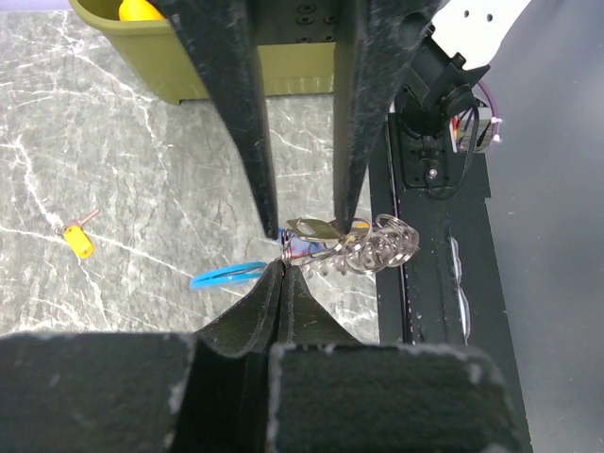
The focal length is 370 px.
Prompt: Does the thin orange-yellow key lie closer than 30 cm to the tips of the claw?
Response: No

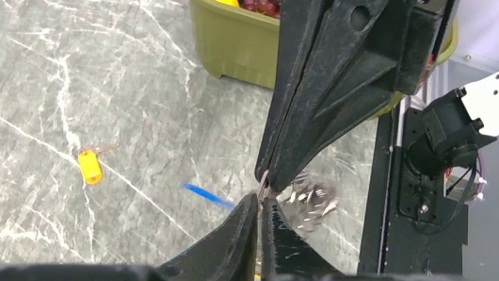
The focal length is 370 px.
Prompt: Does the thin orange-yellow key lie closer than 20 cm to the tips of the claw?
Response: No

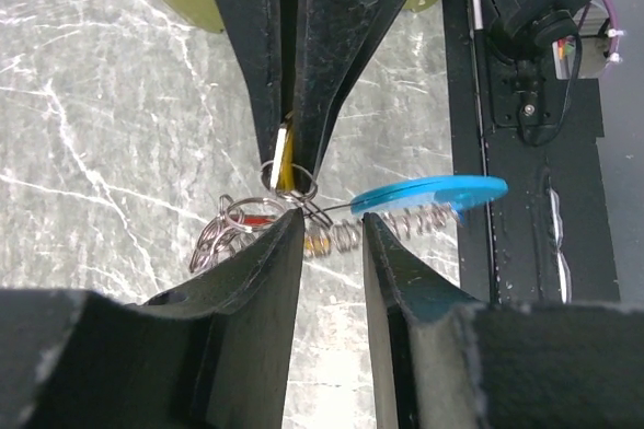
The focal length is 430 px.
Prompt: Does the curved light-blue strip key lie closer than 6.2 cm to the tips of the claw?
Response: Yes

